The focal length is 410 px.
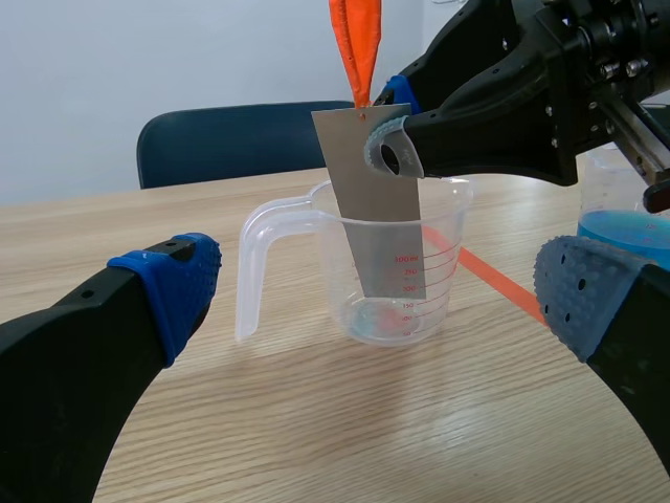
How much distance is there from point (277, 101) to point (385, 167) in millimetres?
1377

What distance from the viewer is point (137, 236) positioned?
16.18 inches

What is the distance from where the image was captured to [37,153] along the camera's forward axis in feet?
3.430

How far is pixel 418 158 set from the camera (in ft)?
0.558

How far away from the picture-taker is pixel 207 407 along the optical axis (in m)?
0.211

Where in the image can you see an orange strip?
(356, 42)

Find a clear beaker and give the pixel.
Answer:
(445,262)

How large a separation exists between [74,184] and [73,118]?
0.175 metres

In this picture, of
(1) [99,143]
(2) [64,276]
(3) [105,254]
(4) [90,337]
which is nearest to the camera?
(4) [90,337]

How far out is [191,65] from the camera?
1.207 m

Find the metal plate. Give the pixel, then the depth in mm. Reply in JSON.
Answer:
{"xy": [372, 210], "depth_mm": 211}

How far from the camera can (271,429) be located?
198 mm

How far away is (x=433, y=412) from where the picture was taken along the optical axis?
20.6 cm

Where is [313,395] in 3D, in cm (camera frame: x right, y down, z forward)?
(-1.3, 7.2, 21.7)

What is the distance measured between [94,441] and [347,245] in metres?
0.153

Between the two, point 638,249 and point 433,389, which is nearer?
point 433,389

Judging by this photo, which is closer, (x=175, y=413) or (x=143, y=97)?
(x=175, y=413)

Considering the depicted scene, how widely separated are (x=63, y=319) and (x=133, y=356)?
0.073 ft

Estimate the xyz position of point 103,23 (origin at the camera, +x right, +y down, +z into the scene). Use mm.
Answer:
(-596, -596, 1031)

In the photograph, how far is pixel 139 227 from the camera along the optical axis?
1.415ft
